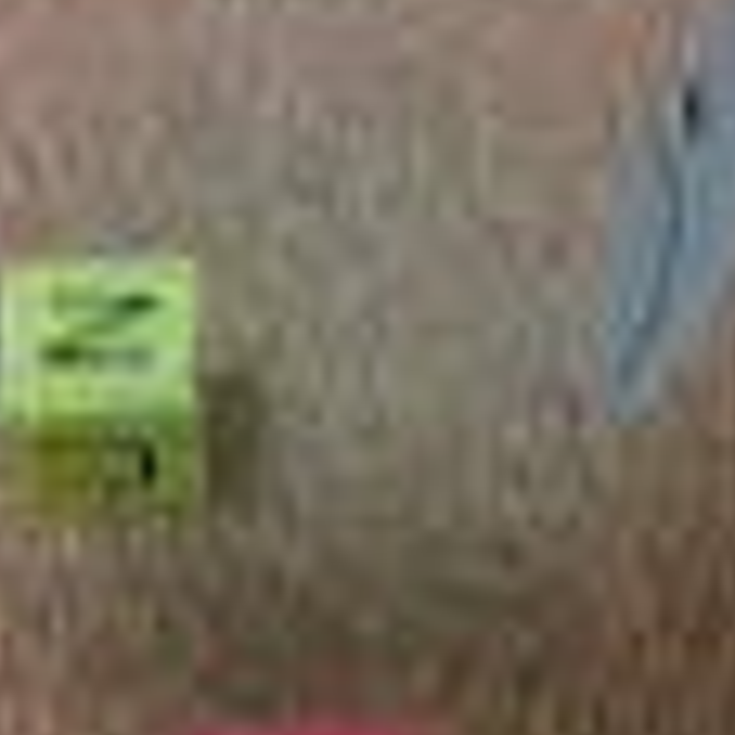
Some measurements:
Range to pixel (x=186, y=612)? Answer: 24.3 centimeters
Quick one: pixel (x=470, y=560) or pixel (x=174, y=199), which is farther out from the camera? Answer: pixel (x=174, y=199)
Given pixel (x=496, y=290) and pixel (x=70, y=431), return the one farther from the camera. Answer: pixel (x=496, y=290)
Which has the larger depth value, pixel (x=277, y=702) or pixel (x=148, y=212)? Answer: pixel (x=148, y=212)
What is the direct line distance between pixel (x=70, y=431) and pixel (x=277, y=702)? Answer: 5.8 centimeters
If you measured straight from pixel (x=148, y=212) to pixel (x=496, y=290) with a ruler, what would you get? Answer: 7.9 centimeters
